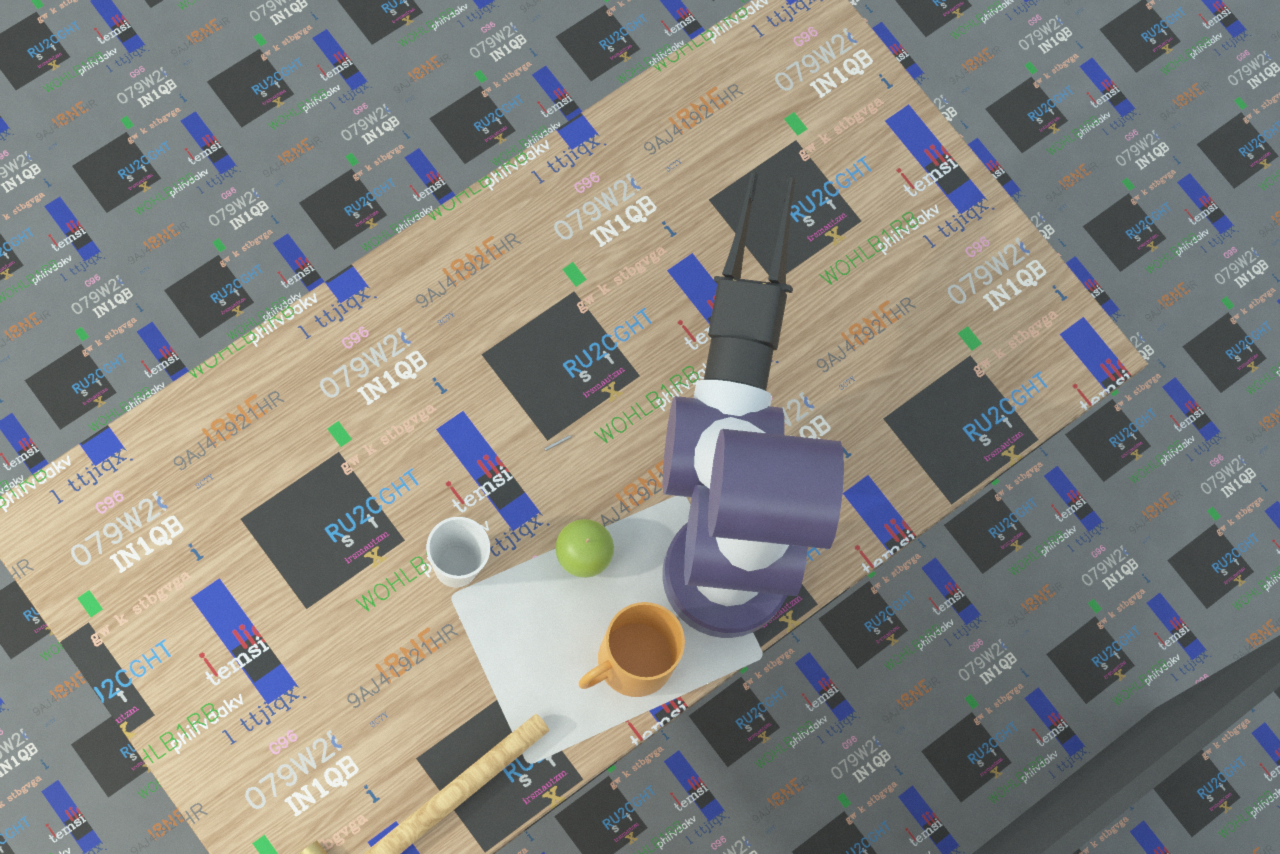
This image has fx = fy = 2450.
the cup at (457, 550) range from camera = 2.75 m
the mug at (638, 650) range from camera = 2.74 m
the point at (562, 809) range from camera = 3.43 m
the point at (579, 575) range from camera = 2.73 m
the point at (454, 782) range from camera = 2.66 m
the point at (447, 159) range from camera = 3.69 m
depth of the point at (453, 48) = 3.75 m
